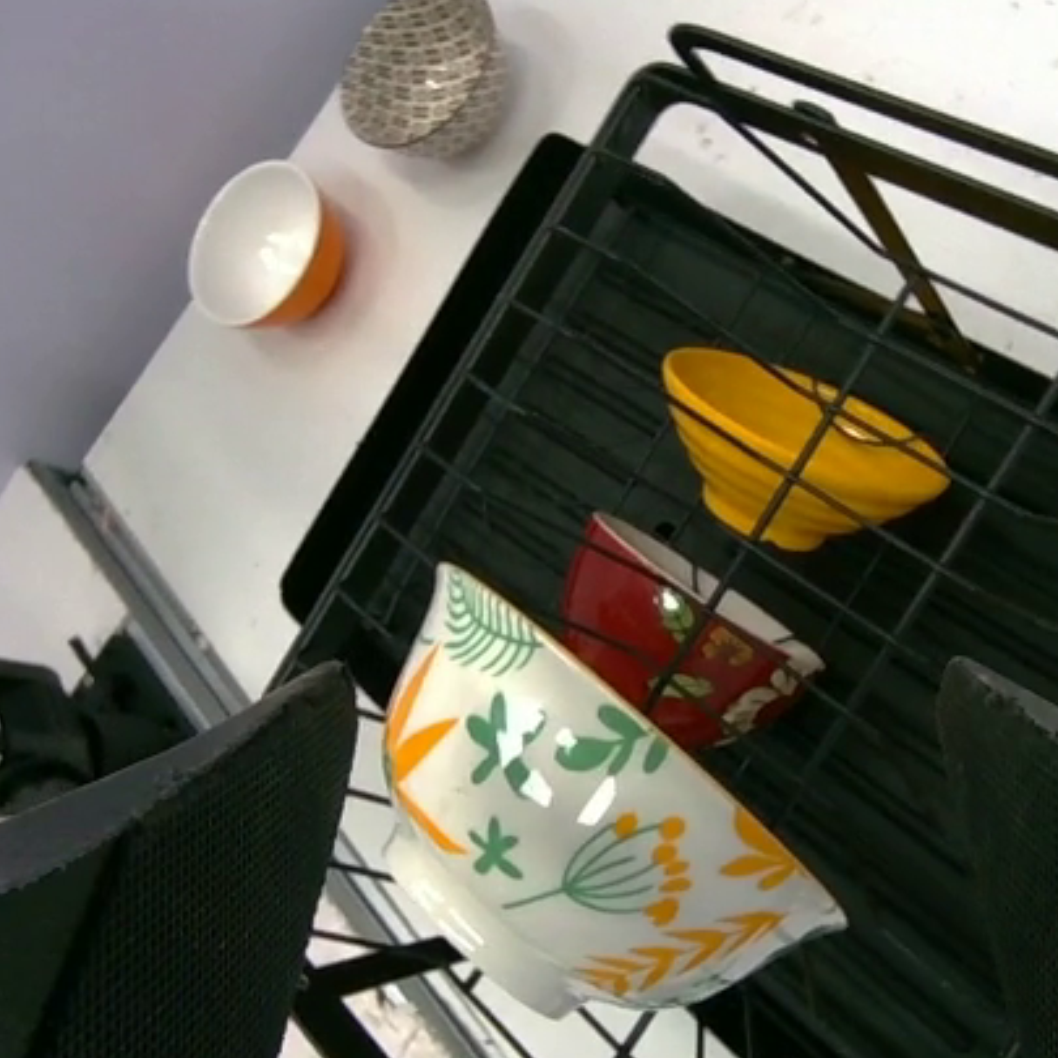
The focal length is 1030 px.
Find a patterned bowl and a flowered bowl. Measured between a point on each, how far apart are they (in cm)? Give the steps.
Patterned bowl: at (421, 69), depth ≈ 66.8 cm
Flowered bowl: at (583, 805), depth ≈ 18.4 cm
Difference in the image plane ≈ 37.7 cm
Depth difference = 66.8 - 18.4 = 48.4 cm
Total distance = sqrt(difference in the image plane^2 + depth difference^2) = sqrt(37.7^2 + 48.4^2) = 61.4 cm
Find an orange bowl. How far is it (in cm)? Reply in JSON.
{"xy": [265, 244], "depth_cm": 72.6}
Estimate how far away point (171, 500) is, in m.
0.746
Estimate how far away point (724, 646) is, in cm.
38.1
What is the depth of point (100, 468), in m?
0.789
